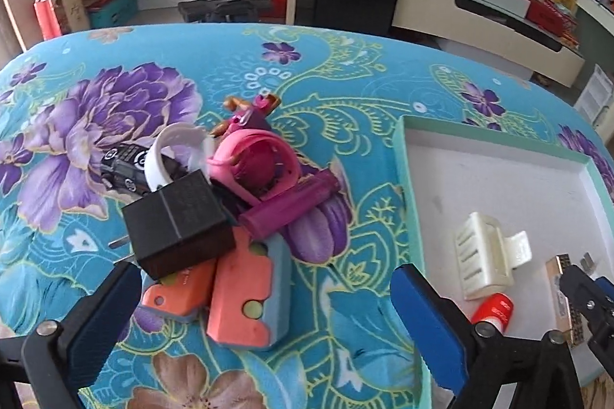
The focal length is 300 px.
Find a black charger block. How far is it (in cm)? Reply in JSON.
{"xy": [178, 227], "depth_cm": 14.2}
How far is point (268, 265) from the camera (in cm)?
16.1
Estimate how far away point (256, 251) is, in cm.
16.7
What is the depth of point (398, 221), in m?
0.195
